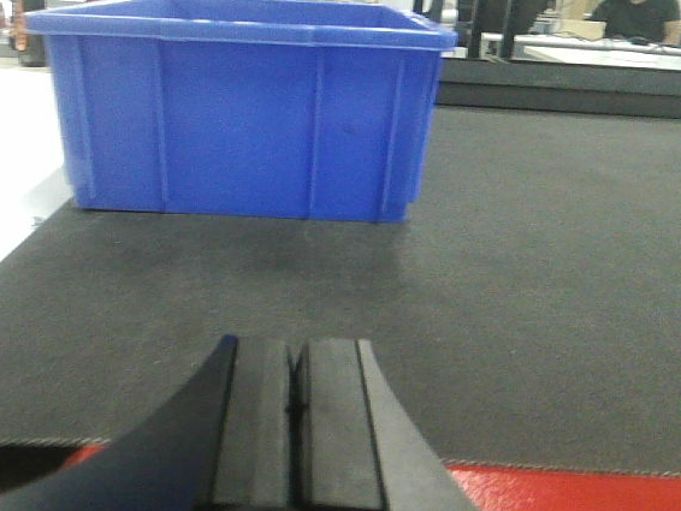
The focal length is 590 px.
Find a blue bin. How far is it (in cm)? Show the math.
Pixel: (241, 106)
Edges: (57, 98), (429, 114)
Size in pixels = √((429 − 57)² + (114 − 98)²) = 372 px
Physical size ≈ 32.4 cm
Distance from the camera = focal length × physical size / size in pixels = 590 × 32.4 / 372 = 51.4 cm
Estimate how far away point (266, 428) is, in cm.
8.8
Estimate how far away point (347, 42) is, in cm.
47.8
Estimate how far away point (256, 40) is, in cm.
47.8
